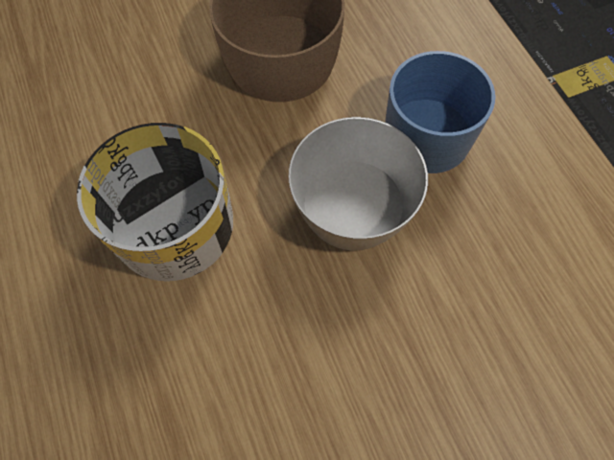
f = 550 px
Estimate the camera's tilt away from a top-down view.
24 degrees.
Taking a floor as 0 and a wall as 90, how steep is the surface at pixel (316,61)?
88 degrees.
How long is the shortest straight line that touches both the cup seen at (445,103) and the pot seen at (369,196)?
0.004 m.
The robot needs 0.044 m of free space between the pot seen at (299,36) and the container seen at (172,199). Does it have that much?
Yes.
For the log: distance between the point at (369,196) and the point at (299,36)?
0.185 m.
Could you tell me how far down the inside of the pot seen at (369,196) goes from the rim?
0.049 m.
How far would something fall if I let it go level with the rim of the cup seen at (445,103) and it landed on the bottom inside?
0.058 m.
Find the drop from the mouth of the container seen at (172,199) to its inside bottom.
0.063 m.
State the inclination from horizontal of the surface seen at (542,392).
0 degrees.
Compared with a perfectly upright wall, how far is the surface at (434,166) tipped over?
3 degrees.
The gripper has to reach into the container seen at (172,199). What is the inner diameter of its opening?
0.100 m.
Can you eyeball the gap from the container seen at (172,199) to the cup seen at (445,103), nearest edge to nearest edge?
0.143 m.
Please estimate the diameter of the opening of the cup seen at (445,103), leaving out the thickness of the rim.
0.078 m.
